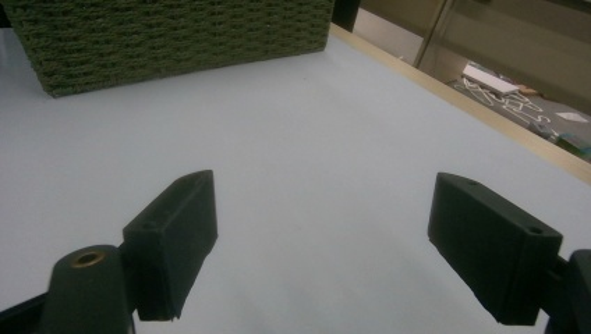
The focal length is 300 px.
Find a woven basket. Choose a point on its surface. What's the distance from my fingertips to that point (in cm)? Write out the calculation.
Where the fingertips would meet: at (318, 184), depth ≈ 11.2 cm
Woven basket: at (101, 43), depth ≈ 30.8 cm
Ahead = object depth - fingertip depth = 30.8 - 11.2 = 19.6 cm
Right of the fingertips ≈ -20.7 cm
Down from the fingertips ≈ -13.3 cm
Distance = √(ahead² + right² + down²) = √(19.6² + (-20.7)² + (-13.3)²) = 31.5 cm
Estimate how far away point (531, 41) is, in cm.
125.9
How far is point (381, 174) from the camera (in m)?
0.290
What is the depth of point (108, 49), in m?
0.315
